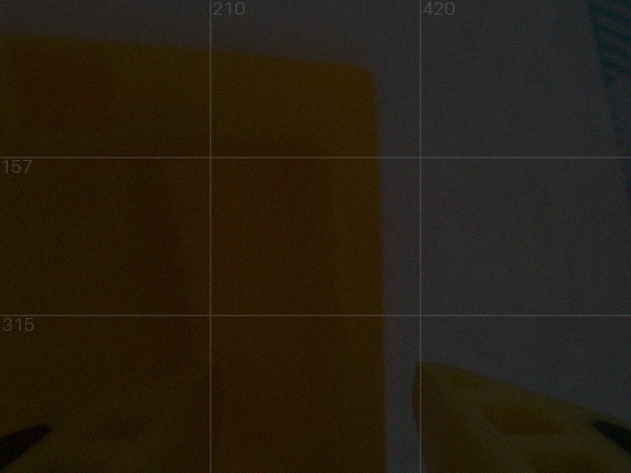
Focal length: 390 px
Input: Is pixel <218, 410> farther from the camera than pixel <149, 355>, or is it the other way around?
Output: Pixel <149, 355>
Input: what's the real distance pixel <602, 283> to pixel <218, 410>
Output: 29.9 cm
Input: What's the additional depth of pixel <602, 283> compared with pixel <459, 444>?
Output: 21.1 cm
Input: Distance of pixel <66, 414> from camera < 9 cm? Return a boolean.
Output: True
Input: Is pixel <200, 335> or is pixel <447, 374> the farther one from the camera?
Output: Pixel <200, 335>
